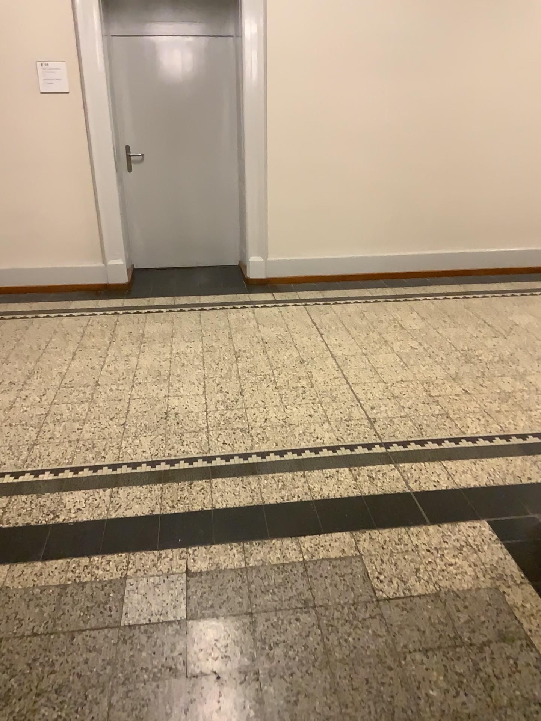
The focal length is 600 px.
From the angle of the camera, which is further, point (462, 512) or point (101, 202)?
point (101, 202)

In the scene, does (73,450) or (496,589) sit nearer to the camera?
(496,589)

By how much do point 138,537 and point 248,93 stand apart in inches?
146

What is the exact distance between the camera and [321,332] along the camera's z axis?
4090 millimetres

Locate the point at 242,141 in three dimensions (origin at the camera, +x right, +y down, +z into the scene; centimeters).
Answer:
(-22, -171, 484)

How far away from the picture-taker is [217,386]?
3342 millimetres

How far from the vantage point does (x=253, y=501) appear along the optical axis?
2387mm

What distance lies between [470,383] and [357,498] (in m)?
1.29

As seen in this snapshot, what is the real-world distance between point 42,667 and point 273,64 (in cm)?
434

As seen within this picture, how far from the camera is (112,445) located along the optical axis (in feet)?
9.12

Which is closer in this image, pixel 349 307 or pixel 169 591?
pixel 169 591

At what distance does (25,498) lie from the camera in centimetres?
241

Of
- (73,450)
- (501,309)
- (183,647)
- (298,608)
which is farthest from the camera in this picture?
(501,309)

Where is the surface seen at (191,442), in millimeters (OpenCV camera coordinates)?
(-363, 419, 2803)

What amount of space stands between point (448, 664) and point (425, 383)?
1.84 meters

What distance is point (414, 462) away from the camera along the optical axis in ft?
8.66

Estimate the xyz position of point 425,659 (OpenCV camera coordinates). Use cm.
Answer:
(44, 87, 171)

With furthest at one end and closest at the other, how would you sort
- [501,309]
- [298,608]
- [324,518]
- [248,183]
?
[248,183]
[501,309]
[324,518]
[298,608]

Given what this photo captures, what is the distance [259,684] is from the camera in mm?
1635

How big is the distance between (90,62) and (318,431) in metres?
3.39

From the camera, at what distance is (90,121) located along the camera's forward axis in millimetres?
4613

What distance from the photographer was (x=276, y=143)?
4.83 m

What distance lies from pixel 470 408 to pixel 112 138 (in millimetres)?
3484
